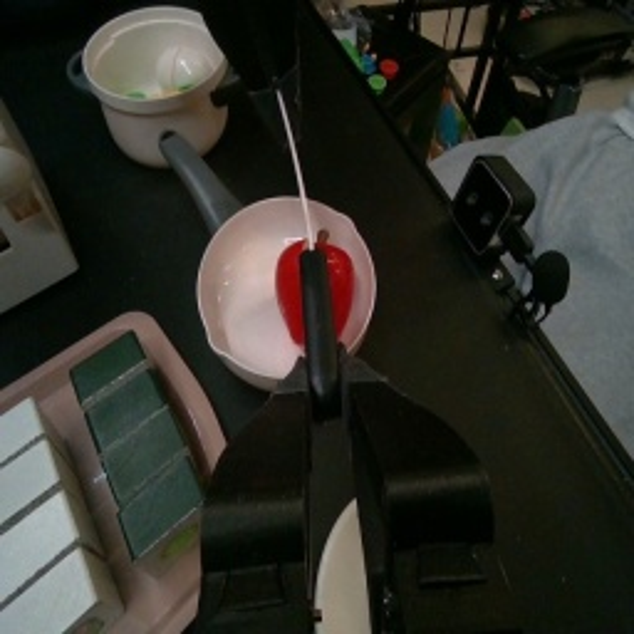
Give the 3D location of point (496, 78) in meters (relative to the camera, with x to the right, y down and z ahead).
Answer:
(0.890, -0.906, 1.923)

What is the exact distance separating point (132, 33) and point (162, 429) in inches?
11.89

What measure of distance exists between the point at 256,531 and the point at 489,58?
2.385 meters

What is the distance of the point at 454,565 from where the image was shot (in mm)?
73

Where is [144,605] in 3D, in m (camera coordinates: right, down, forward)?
(-0.088, 0.109, 0.195)

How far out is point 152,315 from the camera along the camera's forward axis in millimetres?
276

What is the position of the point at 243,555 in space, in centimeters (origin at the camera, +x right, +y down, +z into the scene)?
(-1.4, 3.3, 7.1)

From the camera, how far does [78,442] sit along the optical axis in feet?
0.748

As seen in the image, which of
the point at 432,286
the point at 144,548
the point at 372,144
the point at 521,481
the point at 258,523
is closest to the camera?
the point at 258,523

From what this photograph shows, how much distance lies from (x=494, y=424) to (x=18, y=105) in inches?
18.70

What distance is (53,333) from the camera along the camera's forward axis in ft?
0.869

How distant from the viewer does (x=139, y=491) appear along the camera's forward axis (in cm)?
18.4

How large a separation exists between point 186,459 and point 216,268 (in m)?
0.104

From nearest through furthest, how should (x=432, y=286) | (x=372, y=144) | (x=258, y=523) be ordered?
(x=258, y=523) → (x=432, y=286) → (x=372, y=144)

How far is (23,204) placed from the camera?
236 millimetres

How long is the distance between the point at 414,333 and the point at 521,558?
123mm

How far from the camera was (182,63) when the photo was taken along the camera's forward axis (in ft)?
1.190

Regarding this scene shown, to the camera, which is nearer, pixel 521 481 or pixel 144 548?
pixel 144 548

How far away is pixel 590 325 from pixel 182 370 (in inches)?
18.79

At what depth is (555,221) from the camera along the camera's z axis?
553 mm

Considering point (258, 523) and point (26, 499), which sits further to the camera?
point (26, 499)

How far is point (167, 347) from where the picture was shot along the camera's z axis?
253 mm

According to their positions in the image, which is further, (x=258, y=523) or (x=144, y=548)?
(x=144, y=548)
